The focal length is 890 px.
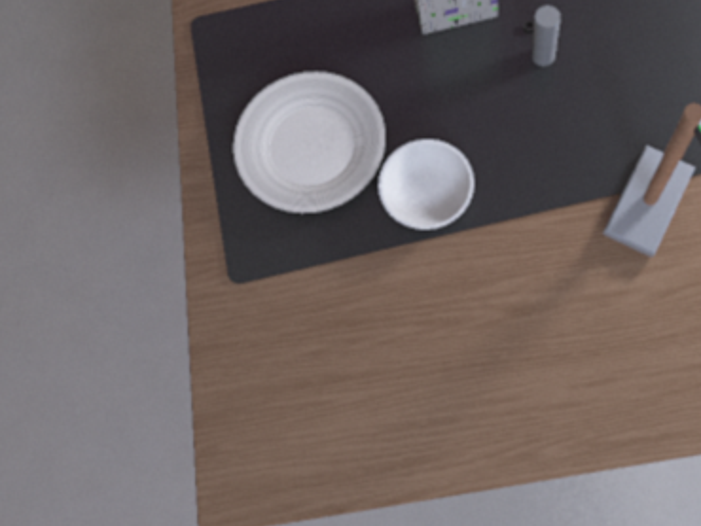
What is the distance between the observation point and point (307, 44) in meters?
1.005

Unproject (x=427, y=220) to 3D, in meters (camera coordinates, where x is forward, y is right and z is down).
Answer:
(0.921, 0.080, -0.045)

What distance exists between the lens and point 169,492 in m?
1.653

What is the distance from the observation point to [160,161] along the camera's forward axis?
5.978 ft

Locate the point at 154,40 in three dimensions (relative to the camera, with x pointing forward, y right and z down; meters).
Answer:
(1.897, -0.408, -0.469)

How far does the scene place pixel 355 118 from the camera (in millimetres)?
963

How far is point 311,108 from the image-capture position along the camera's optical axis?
979 millimetres

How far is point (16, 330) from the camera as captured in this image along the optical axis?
1775 mm

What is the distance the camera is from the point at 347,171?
0.951 m

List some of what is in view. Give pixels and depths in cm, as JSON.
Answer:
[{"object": "bowl", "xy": [427, 184], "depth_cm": 93.6}, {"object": "cylinder", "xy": [544, 35], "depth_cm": 88.9}, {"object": "plate", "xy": [309, 142], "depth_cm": 96.9}]

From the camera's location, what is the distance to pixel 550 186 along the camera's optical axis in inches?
36.19
